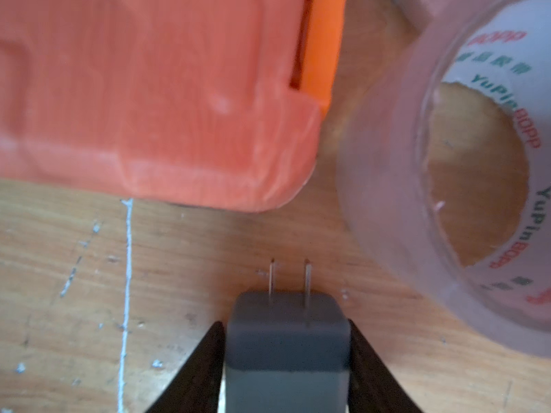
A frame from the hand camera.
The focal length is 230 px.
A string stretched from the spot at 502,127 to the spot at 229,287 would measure 133 mm.
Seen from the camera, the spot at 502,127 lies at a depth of 95 mm.
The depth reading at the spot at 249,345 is 75 mm.
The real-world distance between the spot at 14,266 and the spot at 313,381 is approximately 125 mm.
